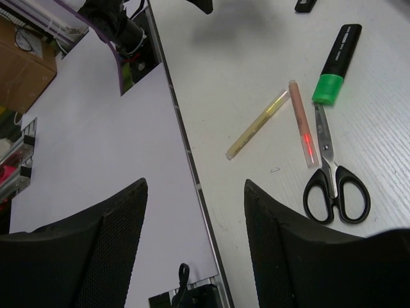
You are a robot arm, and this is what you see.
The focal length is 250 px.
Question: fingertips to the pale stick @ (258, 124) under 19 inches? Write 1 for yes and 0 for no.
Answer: 1

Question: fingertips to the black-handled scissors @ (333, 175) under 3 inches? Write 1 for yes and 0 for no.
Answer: 0

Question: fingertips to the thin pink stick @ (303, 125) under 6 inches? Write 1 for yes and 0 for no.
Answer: 0

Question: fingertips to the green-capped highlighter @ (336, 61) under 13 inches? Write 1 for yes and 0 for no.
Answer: 1

